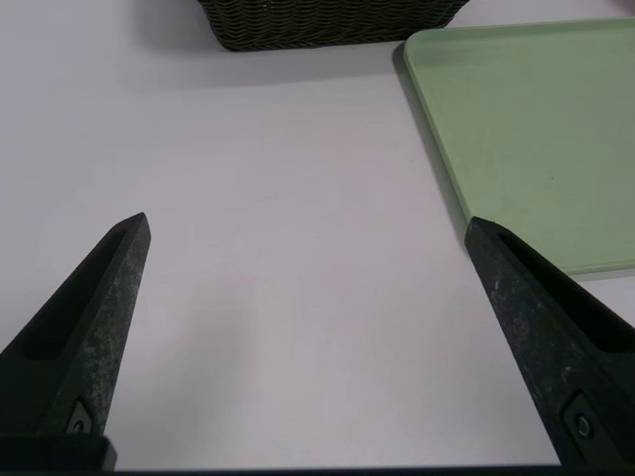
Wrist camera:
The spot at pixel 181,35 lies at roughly 17 inches from the camera.
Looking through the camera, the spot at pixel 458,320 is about 11 inches away.
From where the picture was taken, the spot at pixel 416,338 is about 11 inches away.
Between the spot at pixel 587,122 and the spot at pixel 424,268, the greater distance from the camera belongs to the spot at pixel 587,122.
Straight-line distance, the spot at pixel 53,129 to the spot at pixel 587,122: 18 inches.
